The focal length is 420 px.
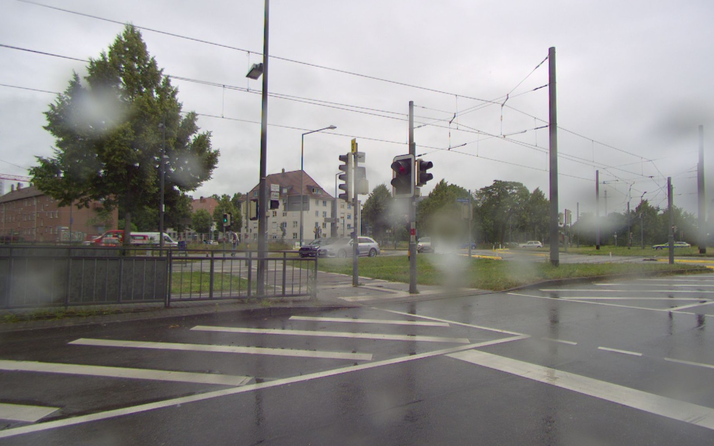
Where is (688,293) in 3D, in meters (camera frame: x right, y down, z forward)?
(7.83, 1.59, 10.21)

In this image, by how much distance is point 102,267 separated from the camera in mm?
6437

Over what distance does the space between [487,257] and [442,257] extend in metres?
2.48

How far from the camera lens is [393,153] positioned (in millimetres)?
10201

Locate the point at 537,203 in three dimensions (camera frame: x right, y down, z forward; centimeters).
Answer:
(3411, -355, 8095)

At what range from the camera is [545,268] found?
13334 mm

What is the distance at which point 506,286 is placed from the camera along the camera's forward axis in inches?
426

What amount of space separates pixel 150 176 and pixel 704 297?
2700cm

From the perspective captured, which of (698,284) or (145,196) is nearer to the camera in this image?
(698,284)

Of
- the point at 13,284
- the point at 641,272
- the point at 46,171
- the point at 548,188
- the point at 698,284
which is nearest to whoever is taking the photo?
the point at 13,284

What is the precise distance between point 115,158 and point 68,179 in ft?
13.5

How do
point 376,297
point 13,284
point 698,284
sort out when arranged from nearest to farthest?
1. point 13,284
2. point 376,297
3. point 698,284

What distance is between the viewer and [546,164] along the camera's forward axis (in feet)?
56.1

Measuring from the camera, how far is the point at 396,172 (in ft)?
33.3

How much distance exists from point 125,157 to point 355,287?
2074cm

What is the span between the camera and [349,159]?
1225 cm

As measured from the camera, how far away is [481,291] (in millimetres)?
10028

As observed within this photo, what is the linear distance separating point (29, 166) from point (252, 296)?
81.6 feet

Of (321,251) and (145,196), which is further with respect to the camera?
(145,196)

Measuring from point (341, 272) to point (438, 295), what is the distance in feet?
19.0

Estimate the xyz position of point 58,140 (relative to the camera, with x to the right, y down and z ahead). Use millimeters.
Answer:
(-18817, -5024, 25953)

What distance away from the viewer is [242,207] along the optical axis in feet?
67.1

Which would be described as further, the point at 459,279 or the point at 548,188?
the point at 548,188
